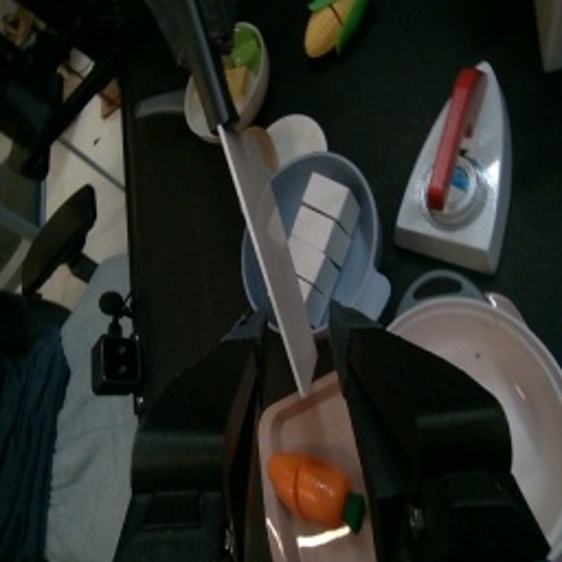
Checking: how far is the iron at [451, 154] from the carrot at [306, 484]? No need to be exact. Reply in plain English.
approx 19 cm
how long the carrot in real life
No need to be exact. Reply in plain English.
around 8 cm
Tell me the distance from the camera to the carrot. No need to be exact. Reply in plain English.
Around 25 cm.
